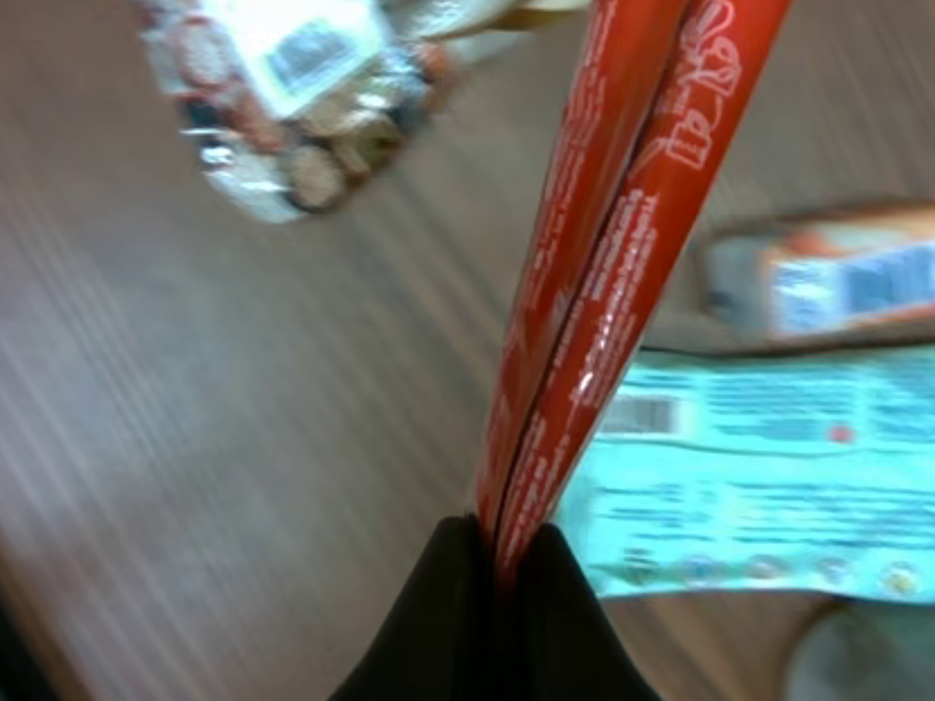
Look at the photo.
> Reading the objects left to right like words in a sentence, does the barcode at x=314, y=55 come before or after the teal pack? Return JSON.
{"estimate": "before"}
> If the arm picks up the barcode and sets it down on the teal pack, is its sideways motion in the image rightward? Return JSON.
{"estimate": "yes"}
